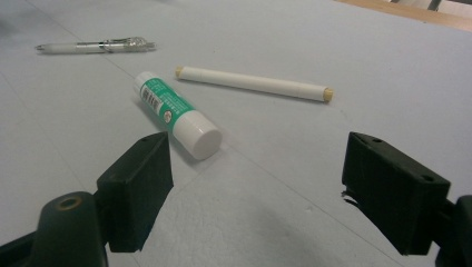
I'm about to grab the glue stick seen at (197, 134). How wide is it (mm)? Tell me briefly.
Roughly 23 millimetres.
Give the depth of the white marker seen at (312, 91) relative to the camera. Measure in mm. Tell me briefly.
204 millimetres from the camera.
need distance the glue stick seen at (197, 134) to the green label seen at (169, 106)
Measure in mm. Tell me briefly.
Close to 36 millimetres.
